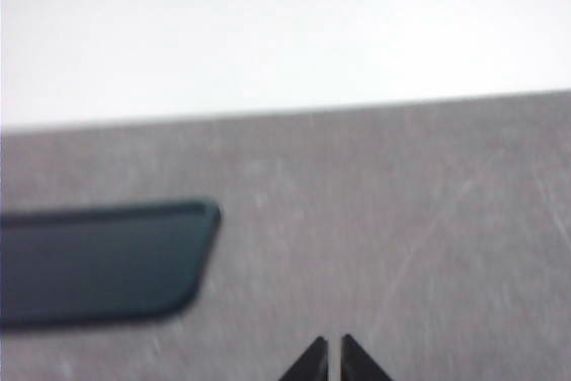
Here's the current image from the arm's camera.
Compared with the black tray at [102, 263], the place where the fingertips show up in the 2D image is lower.
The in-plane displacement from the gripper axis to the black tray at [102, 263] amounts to 19 centimeters left and 8 centimeters down.
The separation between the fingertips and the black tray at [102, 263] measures 32 centimeters.
